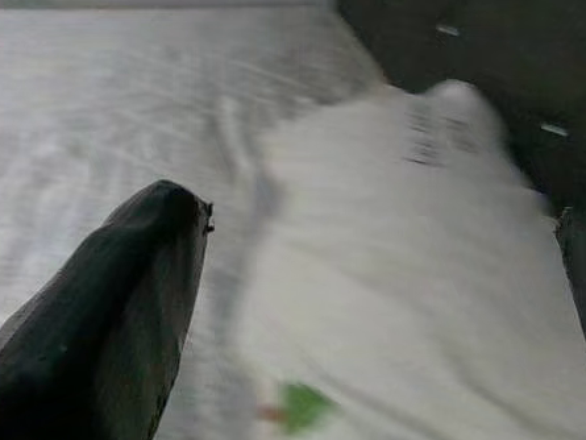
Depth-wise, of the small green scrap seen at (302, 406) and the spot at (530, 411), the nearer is the spot at (530, 411).
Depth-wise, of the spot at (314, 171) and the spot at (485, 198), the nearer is the spot at (485, 198).
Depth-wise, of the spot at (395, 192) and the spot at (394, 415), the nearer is the spot at (394, 415).
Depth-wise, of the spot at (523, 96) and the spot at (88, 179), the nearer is the spot at (523, 96).
